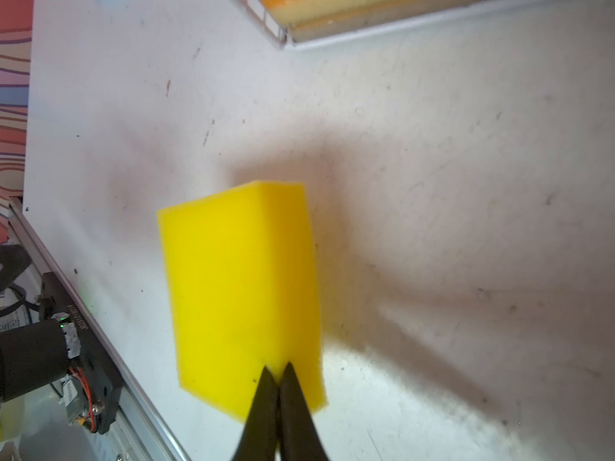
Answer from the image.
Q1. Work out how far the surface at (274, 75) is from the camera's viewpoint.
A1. 13.7 cm from the camera.

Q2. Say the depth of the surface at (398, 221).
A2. The depth is 11.5 cm.

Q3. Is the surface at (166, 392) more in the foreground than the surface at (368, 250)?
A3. no

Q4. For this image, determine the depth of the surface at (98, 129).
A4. Somewhere near 22.8 cm.

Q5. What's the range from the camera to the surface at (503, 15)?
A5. Looks like 9.6 cm.

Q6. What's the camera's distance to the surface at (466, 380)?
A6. Looks like 10.8 cm.

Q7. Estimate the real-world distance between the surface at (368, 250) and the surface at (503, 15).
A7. Just about 8.9 cm.

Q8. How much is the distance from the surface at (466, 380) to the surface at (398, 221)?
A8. It comes to 6.2 cm.

